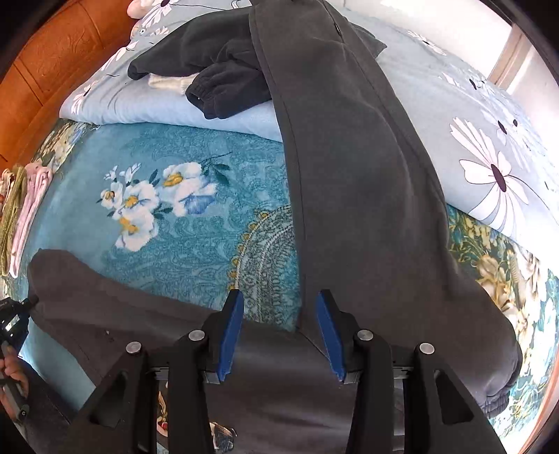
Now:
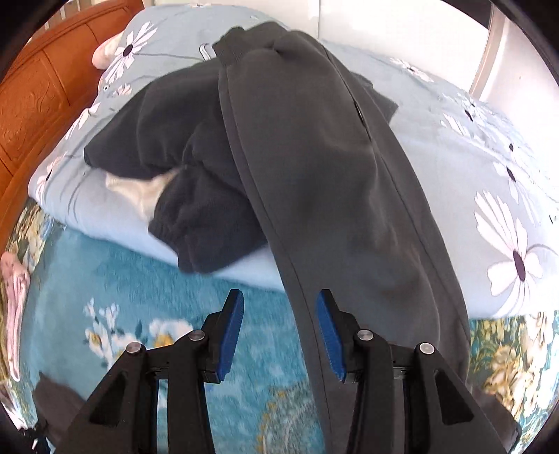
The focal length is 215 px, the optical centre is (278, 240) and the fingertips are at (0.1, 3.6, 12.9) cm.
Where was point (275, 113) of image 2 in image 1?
[283, 27]
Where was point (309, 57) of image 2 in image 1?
[309, 2]
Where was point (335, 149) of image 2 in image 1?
[315, 39]
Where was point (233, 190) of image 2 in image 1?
[252, 67]
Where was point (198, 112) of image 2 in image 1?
[231, 33]
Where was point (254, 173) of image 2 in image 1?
[266, 53]
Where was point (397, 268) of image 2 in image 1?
[361, 111]
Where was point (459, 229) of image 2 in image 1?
[430, 126]
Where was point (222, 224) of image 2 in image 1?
[241, 81]
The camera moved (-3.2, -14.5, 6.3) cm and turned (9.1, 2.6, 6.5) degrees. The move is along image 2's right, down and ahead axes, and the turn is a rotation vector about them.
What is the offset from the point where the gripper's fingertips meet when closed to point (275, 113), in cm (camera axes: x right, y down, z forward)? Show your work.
In image 1: (283, 27)
Lens distortion: too large to triangulate
Depth by eye ≈ 15.5 cm
Right of the camera ≈ -0.2 cm
Down from the camera ≈ -10.5 cm
Offset = (right, down, depth) - fingertips = (-0.2, -10.5, 15.5) - (0.1, 3.6, 12.9) = (-0.3, -14.1, 2.6) cm
Is that point where the fingertips would close? no
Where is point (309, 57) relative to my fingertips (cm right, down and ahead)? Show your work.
In image 1: (309, 2)
Lens distortion: too large to triangulate
Depth by eye ≈ 16.2 cm
Right of the camera ≈ 3.2 cm
Down from the camera ≈ -19.1 cm
Offset = (right, down, depth) - fingertips = (3.2, -19.1, 16.2) - (0.1, 3.6, 12.9) = (3.1, -22.7, 3.3) cm
Is that point where the fingertips would close? no
